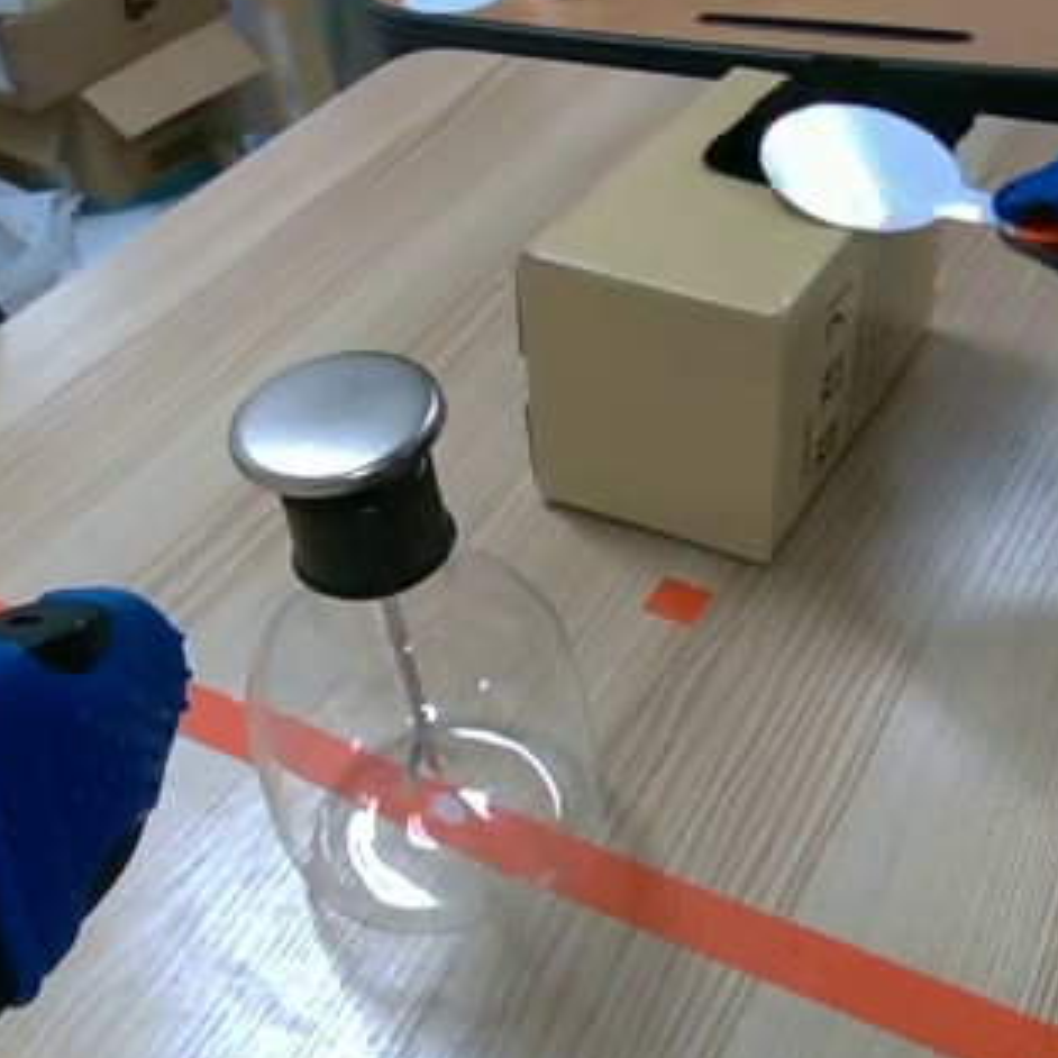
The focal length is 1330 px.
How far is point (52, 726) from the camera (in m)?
0.095
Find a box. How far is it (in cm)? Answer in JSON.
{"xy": [716, 338], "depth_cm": 42.4}
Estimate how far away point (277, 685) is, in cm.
34.3
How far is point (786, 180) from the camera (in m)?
0.449
